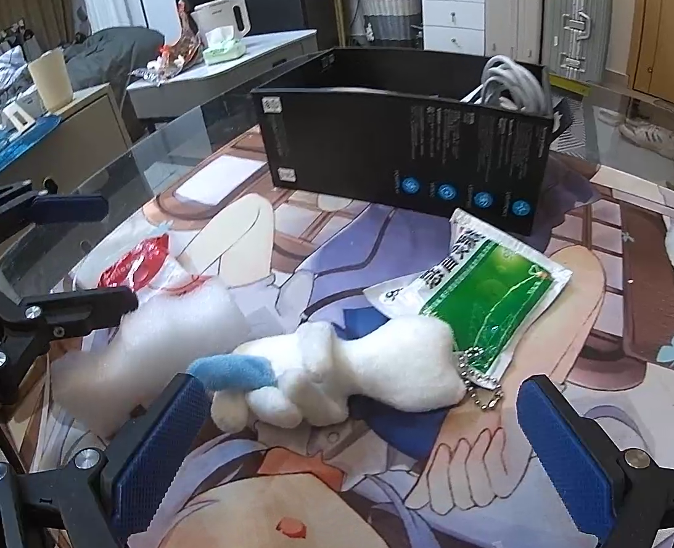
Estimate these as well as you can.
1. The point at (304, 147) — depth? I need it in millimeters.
It's 226mm away.
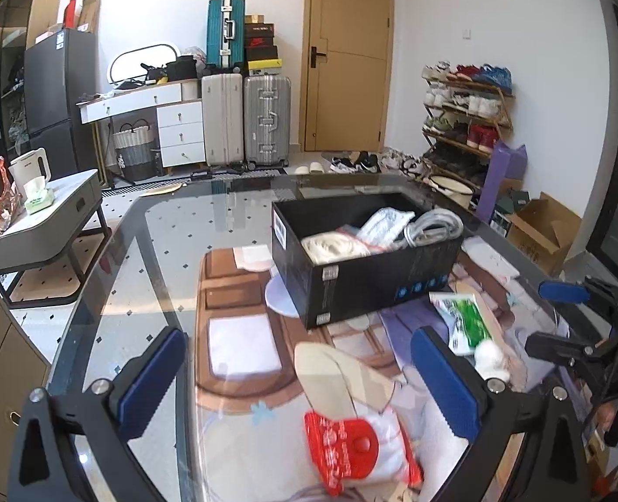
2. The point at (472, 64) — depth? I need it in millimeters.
It's 1317mm away.
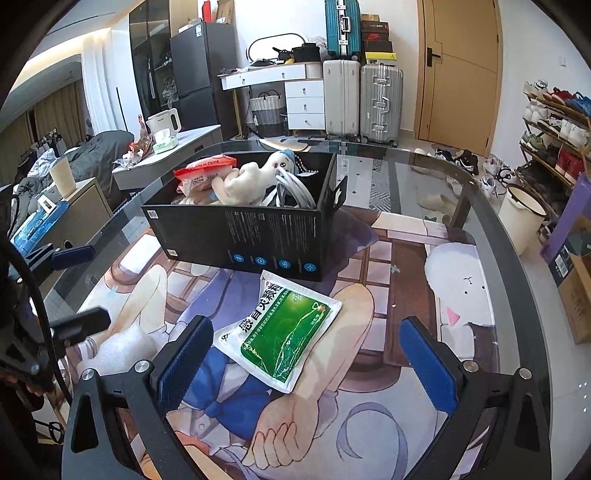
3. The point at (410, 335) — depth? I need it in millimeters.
It's 96mm away.
